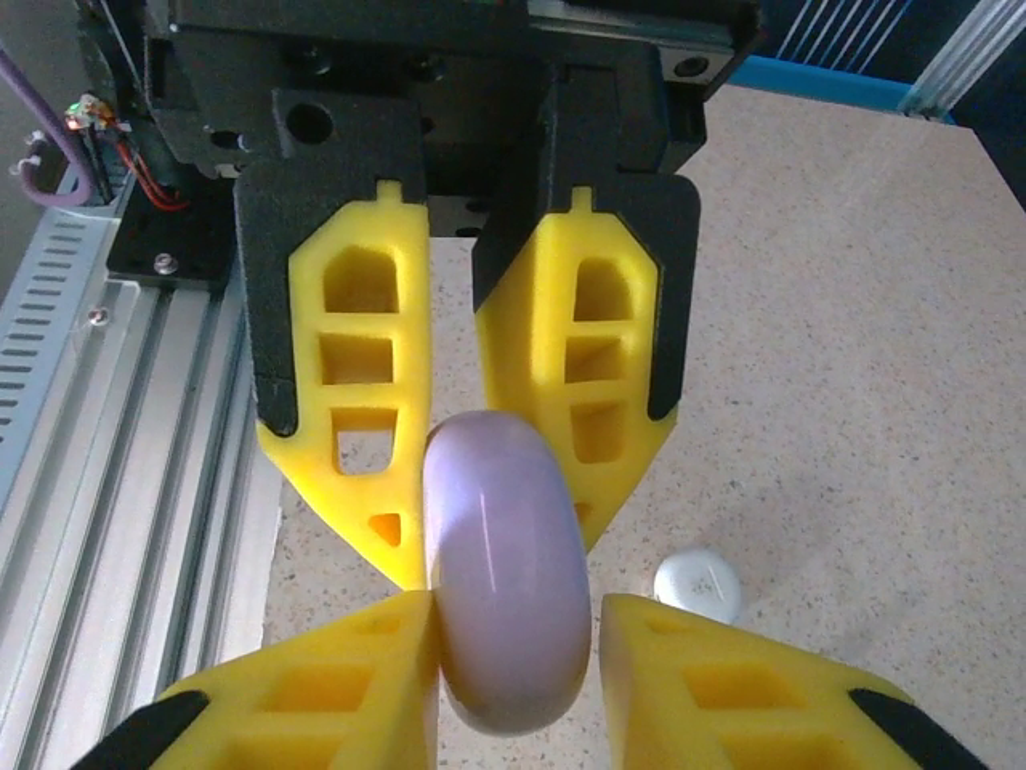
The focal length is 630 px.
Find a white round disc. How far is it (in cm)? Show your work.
Location: (696, 581)
Opposite edges: (659, 568), (742, 595)
Apparent size = √((742 − 659)² + (595 − 568)²) = 87 px
Real size ≈ 4.8 cm
Distance from the camera = focal length × real size ÷ apparent size = 630 × 4.8 ÷ 87 = 34.8 cm
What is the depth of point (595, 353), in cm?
10.6
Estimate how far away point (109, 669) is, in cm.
28.9
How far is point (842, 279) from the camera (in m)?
0.54
